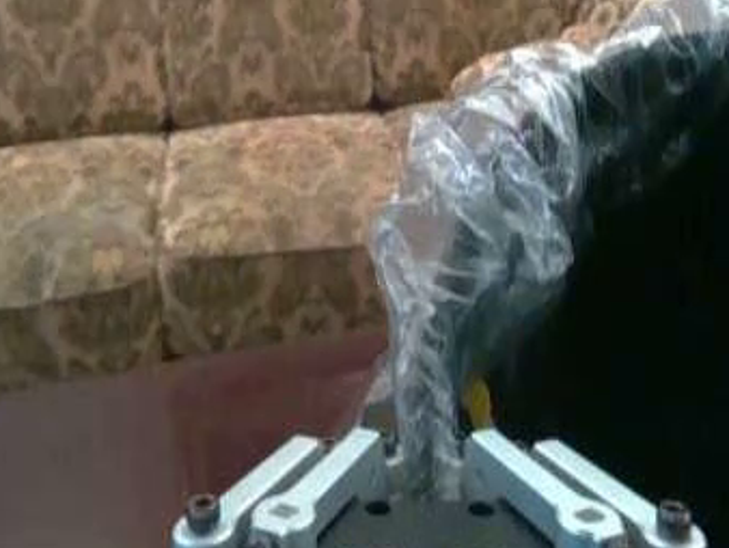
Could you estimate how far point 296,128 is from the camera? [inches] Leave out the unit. 68.6
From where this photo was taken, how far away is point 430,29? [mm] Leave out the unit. 1875
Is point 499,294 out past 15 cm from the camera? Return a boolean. True
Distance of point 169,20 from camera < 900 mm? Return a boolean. False
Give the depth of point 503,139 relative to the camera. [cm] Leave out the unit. 19.9
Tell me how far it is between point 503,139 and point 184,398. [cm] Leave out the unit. 75.9
